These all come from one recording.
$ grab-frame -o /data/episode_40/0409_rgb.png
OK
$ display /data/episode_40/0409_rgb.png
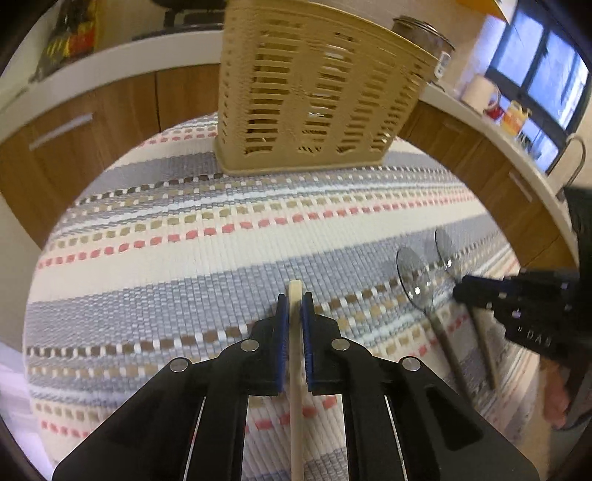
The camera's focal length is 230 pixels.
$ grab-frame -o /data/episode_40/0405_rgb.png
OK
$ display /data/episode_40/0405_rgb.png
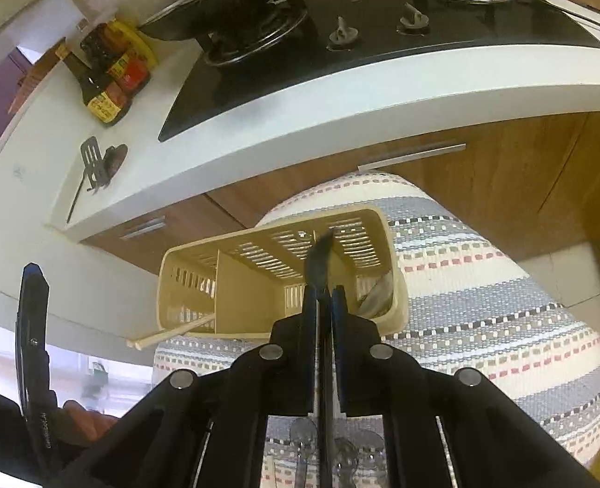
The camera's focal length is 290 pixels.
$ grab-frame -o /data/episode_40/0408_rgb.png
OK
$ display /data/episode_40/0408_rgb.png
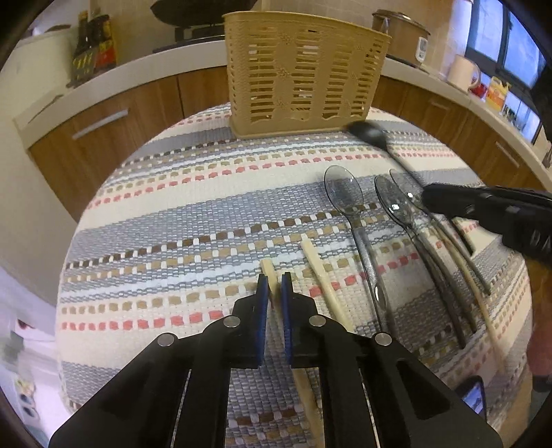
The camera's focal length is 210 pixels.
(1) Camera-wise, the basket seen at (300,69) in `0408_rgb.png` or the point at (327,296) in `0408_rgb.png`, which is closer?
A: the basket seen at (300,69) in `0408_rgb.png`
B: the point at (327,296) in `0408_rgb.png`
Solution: B
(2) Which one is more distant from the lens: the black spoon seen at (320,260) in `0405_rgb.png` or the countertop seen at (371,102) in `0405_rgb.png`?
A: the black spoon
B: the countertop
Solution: B
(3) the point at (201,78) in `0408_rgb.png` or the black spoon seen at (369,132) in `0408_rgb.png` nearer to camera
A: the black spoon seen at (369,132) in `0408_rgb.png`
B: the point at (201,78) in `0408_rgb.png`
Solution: A
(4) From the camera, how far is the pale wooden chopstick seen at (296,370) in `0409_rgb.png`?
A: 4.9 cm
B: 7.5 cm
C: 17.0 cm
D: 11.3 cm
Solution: D
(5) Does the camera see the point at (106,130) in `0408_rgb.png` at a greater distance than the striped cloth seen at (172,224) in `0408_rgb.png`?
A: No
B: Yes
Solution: B
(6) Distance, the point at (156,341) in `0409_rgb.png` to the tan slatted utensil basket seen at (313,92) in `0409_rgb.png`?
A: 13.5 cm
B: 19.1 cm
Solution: B
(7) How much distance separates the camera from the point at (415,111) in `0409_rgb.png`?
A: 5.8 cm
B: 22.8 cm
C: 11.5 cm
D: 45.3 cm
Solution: D
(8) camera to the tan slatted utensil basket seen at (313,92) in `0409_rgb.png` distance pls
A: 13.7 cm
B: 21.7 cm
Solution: A
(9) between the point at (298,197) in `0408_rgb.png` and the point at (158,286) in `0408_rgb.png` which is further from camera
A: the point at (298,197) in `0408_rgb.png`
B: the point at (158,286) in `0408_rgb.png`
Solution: A
